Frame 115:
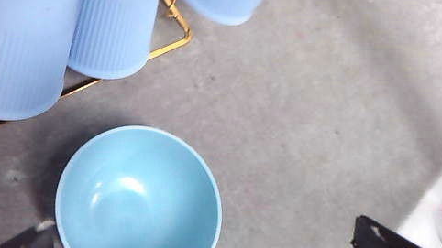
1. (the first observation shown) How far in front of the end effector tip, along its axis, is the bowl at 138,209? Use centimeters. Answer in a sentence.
The forward offset of the bowl at 138,209 from the gripper's fingertips along the tool axis is 19.2 cm.
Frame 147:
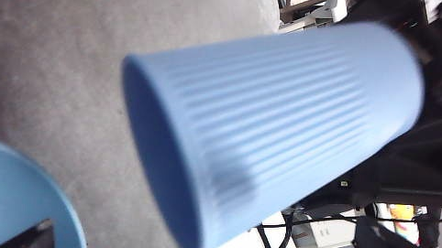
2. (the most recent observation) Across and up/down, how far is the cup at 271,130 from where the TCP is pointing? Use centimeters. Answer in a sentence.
To face the cup at 271,130 head-on, the hand should translate 1.9 cm right and 2.8 cm up.
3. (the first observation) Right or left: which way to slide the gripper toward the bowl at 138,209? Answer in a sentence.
Relative to the end effector, the bowl at 138,209 falls on the left.
